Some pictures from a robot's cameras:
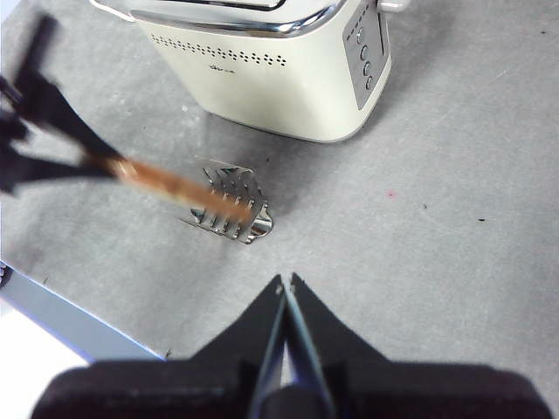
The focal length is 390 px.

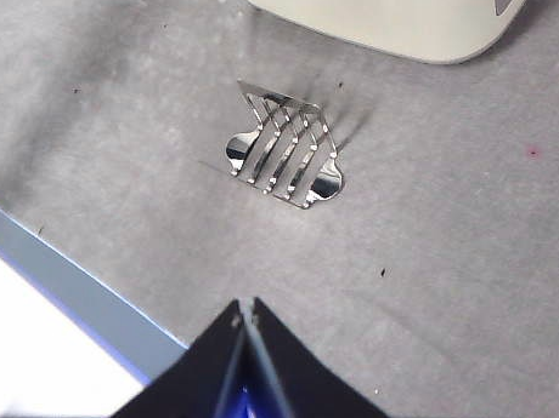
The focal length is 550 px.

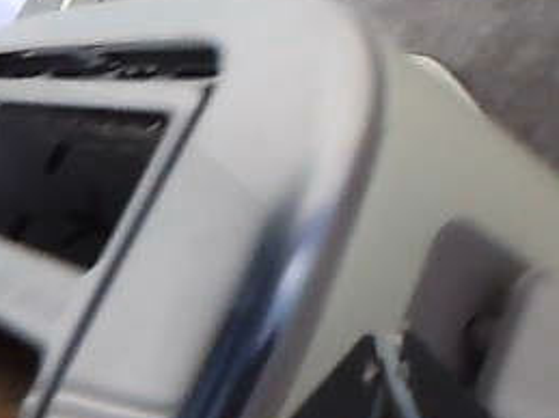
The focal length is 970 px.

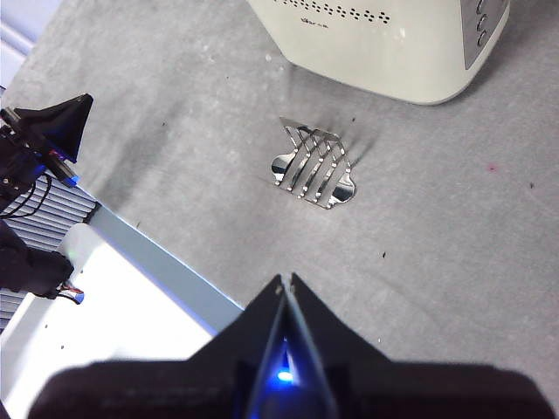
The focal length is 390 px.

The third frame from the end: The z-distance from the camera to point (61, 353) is 0.498 meters.
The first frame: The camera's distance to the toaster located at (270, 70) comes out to 0.372 meters.
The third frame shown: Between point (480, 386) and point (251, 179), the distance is 0.056 meters.
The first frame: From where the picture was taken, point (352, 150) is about 0.464 meters away.
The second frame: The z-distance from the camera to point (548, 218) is 0.381 meters.
